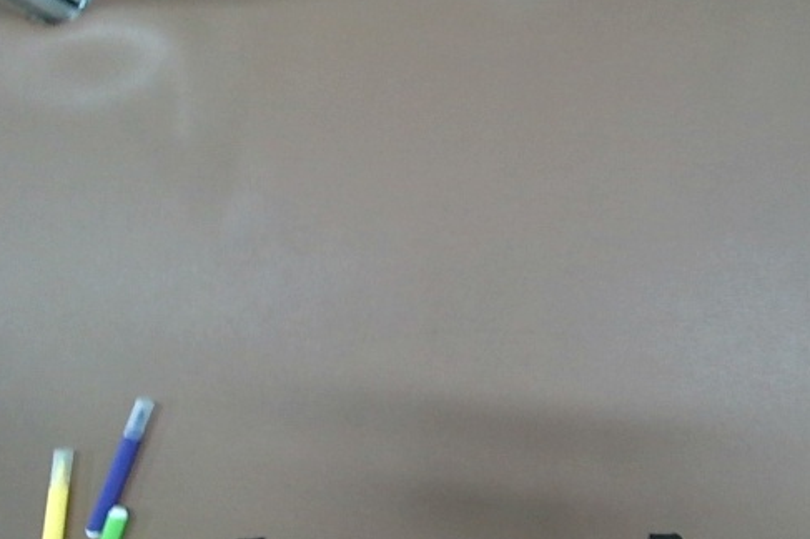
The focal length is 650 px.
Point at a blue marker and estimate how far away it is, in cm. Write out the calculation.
Pixel: (143, 406)
Edge pixels: (93, 538), (147, 398)
Apparent span = √((147 - 93)² + (538 - 398)²) = 150 px
True span ≈ 13.3 cm
Distance = focal length · true span / apparent span = 650 · 13.3 / 150 = 57.6 cm
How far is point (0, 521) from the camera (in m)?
0.616
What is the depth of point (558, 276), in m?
0.497
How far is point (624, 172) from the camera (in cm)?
49.1
